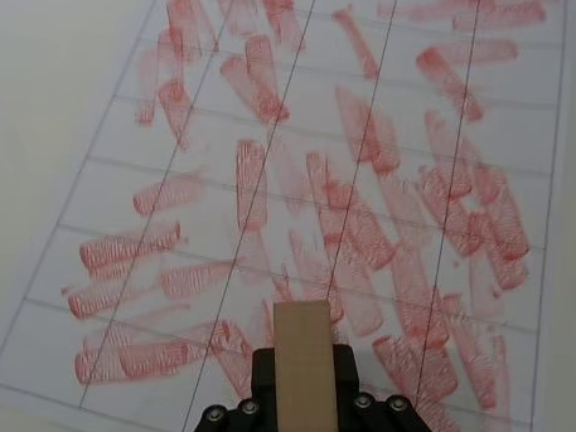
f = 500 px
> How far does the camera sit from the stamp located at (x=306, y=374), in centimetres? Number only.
15.0
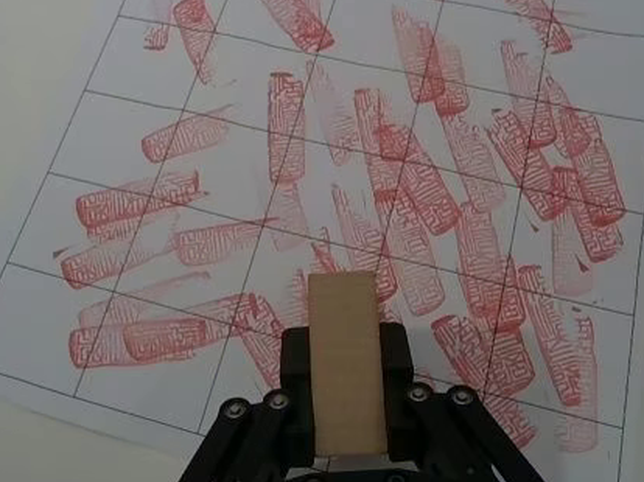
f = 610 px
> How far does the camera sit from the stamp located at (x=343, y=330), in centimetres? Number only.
15.8
